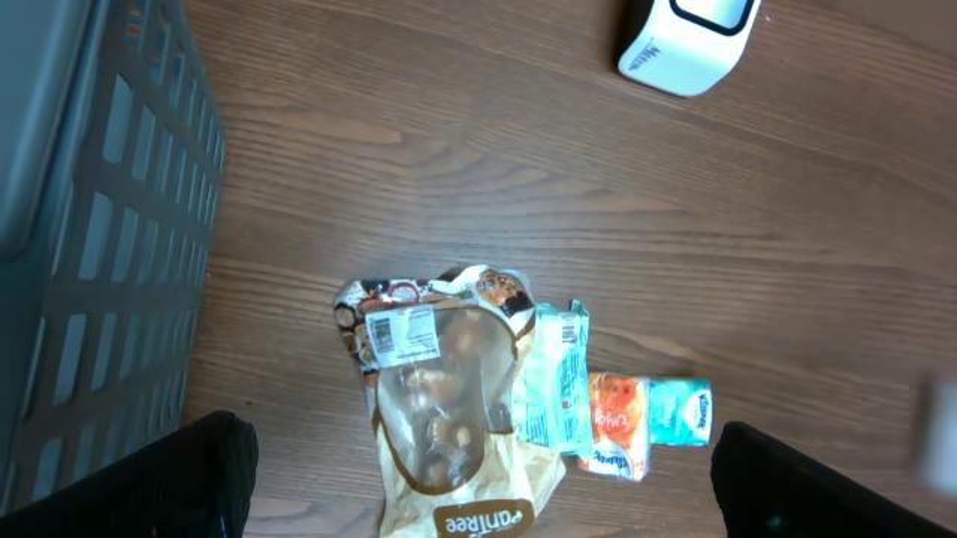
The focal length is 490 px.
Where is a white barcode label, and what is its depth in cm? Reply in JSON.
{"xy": [404, 338], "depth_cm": 33.7}
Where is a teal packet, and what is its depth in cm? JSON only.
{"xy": [679, 398], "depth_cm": 40.0}
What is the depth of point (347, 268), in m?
0.366
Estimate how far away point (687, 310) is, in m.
0.438
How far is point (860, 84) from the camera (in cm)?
51.1
